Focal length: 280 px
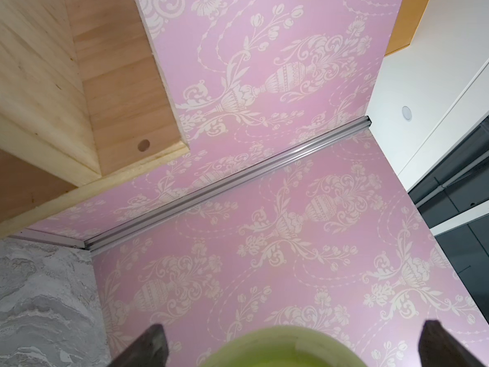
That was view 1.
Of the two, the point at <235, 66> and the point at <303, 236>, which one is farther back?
point at <303, 236>
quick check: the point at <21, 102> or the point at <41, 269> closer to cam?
point at <21, 102>
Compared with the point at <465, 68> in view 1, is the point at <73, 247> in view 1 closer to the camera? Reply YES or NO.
YES
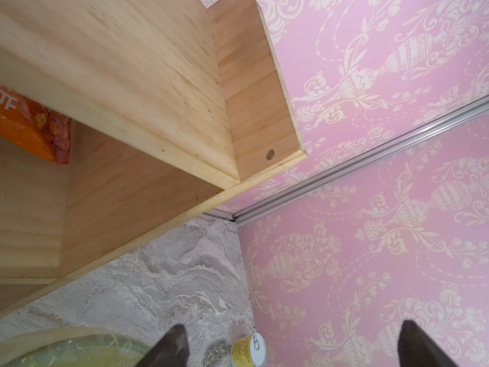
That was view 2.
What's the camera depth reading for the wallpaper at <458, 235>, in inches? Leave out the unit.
25.6
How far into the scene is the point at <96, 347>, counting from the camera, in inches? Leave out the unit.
9.9
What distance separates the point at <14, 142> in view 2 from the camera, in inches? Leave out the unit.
12.1
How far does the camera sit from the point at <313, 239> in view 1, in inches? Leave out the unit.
32.5
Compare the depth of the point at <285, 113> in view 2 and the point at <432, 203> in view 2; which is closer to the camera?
point at <285, 113> in view 2
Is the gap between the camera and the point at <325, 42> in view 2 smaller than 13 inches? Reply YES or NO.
NO
